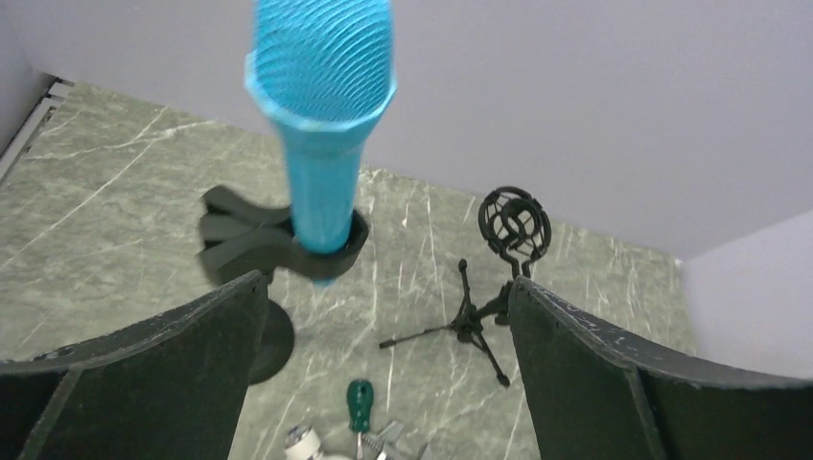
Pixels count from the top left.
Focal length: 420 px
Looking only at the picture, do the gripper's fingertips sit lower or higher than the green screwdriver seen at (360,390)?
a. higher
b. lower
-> a
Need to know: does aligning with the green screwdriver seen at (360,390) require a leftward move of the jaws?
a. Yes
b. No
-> a
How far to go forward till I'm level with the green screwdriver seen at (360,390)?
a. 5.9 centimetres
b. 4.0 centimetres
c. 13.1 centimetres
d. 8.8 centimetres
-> d
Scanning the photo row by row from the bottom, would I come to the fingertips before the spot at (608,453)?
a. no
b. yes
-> a
